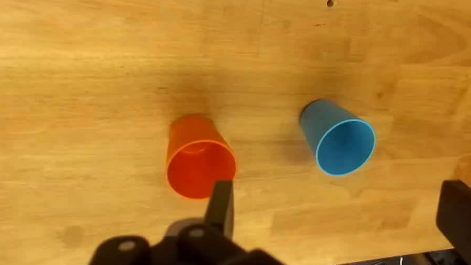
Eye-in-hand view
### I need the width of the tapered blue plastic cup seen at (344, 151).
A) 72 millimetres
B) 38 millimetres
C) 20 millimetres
A

